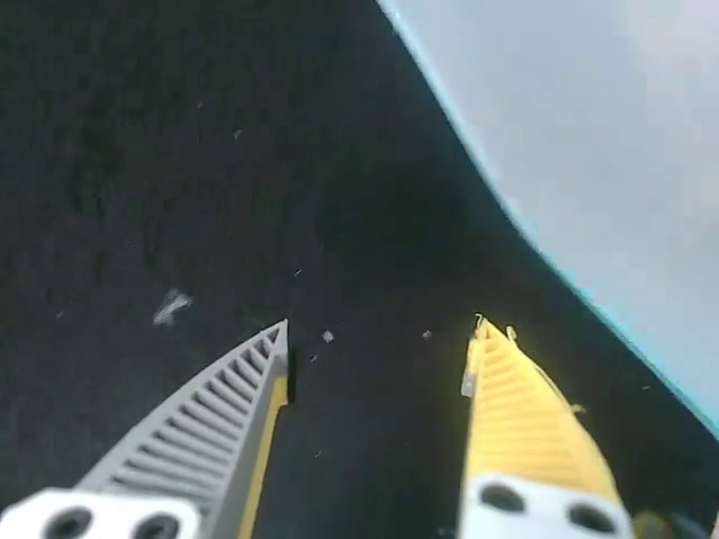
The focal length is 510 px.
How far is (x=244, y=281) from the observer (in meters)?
0.210

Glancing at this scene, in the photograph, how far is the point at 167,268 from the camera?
21.0 cm

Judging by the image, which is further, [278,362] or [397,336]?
[397,336]

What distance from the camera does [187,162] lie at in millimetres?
211

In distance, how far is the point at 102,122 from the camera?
0.211m

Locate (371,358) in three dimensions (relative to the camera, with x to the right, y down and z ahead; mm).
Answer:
(9, 36, 189)

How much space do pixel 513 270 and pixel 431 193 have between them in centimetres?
4.2

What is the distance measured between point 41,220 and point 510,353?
0.629 ft

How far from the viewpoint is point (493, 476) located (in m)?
0.076

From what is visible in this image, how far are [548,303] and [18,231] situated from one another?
0.210 m

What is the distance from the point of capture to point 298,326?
0.196m

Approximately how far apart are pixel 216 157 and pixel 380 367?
0.108 meters

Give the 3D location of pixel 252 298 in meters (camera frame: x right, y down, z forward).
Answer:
(-0.039, 0.015, 0.210)

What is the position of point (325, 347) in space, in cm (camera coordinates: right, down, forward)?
(-0.8, 3.2, 19.1)

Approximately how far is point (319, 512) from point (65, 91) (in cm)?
19.5

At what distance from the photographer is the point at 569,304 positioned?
0.185 metres

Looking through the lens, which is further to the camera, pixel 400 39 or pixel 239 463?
pixel 400 39

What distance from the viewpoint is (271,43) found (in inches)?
8.36

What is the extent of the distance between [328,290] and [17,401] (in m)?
0.136

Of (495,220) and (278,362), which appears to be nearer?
(278,362)

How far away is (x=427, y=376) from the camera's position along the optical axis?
189mm
